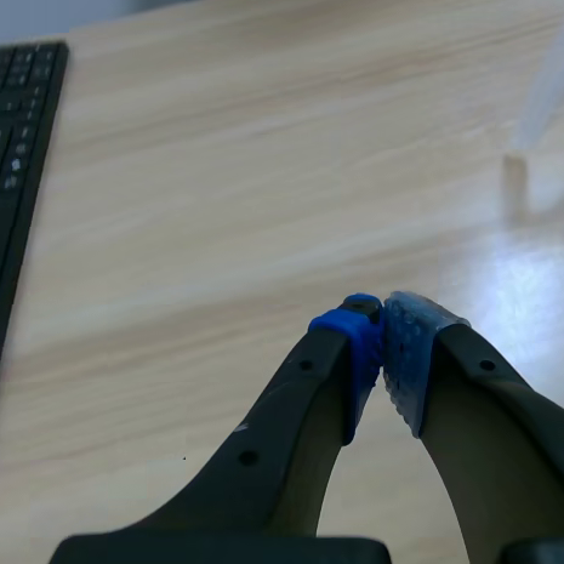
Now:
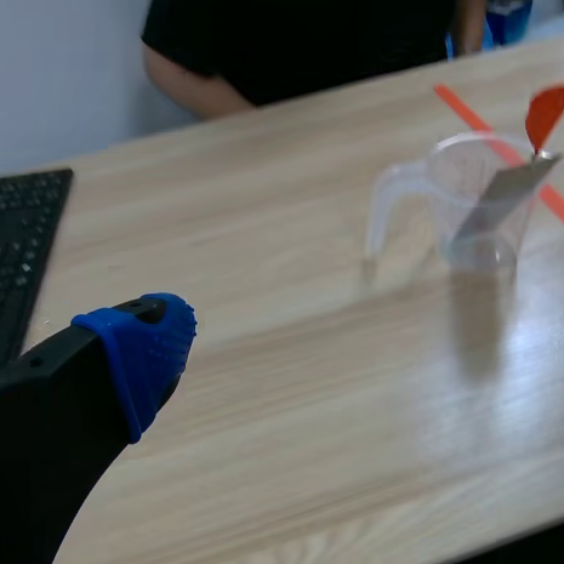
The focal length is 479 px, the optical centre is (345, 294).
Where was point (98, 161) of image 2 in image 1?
[102, 35]
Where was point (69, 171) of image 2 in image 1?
[63, 44]
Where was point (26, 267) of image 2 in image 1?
[15, 164]
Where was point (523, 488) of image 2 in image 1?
out of view
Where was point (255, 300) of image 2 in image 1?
[356, 209]
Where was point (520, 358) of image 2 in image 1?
out of view
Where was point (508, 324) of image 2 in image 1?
out of view
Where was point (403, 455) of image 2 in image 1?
out of view
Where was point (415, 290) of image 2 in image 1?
out of view
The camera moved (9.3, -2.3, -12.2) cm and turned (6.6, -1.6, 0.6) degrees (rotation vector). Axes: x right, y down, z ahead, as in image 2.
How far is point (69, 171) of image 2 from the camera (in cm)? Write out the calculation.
Match in image 1: (63, 44)
Lens distortion: small
Corrected for the turn = (63, 44) rotated by (-6.6, 1.6, -0.6) degrees = (92, 116)
Parallax in y = 116 - 171 = -55 px
Pixels from centre = 116 - 294 = -178 px
Depth = (focal length * move down - pixels from centre * move ahead) / parallax = (479 * (-2.3) - (-178) * (-12.2)) / (-55) = (-1101.7 - 2171.6) / (-55) = -3273.3 / (-55) = 59.5 cm
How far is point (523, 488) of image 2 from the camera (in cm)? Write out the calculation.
Match in image 1: out of view, so can't triangulate
Depth by eye: about 28.7 cm
